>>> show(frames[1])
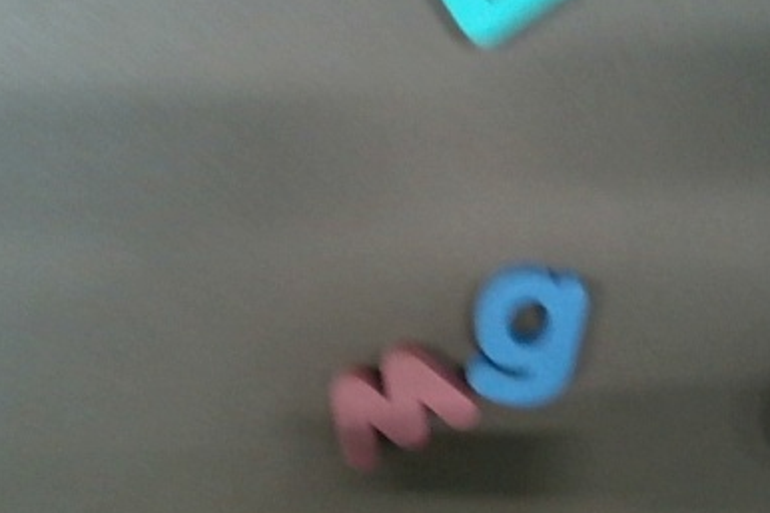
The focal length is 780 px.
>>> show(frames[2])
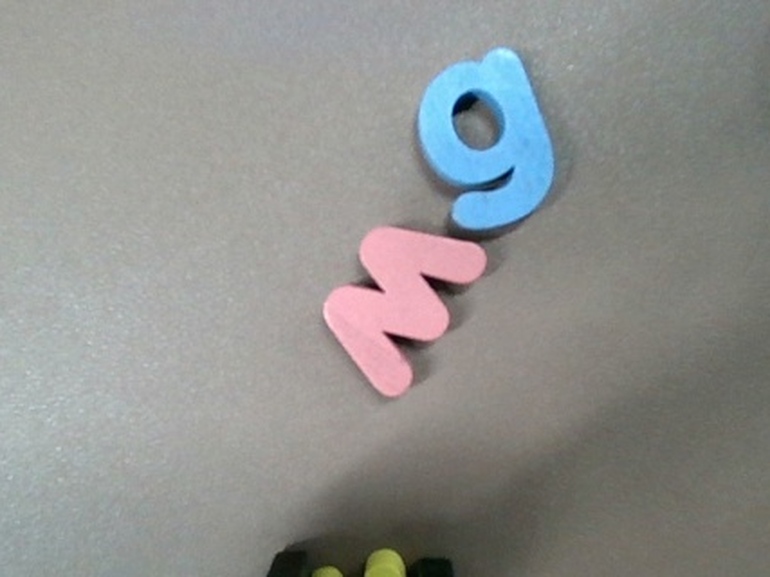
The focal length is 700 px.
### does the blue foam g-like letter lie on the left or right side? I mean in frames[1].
Right.

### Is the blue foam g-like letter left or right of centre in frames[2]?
Right.

